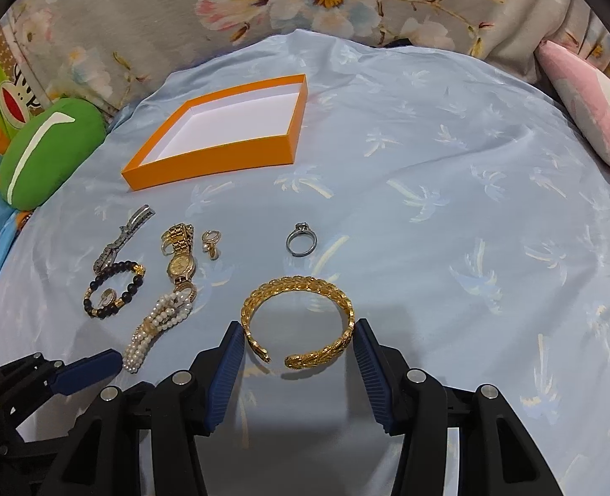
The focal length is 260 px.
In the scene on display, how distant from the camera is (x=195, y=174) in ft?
0.795

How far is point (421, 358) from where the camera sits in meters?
0.115

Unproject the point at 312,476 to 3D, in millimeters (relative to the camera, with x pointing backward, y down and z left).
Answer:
(-86, 106, -4)

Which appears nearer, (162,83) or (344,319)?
(344,319)

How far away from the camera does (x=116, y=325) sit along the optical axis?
0.152 metres

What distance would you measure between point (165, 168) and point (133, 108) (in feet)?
1.564

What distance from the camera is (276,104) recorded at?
329mm

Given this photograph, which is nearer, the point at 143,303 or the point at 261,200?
the point at 143,303

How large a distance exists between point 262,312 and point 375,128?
22.7 cm

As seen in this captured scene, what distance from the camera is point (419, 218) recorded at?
0.171 metres

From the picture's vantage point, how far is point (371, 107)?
290mm

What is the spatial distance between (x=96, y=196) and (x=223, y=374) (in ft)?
1.224

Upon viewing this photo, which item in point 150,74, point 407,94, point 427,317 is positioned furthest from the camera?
point 150,74

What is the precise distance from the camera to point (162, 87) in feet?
1.400

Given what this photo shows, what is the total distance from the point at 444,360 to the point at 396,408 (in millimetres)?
64

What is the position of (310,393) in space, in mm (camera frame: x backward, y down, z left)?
(-113, 71, -3)

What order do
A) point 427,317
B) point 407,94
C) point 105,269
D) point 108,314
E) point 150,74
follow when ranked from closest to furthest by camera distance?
point 427,317 < point 108,314 < point 105,269 < point 407,94 < point 150,74

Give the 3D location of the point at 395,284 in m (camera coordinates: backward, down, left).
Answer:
(-0.143, 0.021, -0.052)

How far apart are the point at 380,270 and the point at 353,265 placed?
0.017 metres

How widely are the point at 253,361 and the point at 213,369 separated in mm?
52

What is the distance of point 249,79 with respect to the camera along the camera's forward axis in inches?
15.46

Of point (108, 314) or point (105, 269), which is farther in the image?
point (105, 269)

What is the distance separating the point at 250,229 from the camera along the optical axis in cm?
18.8
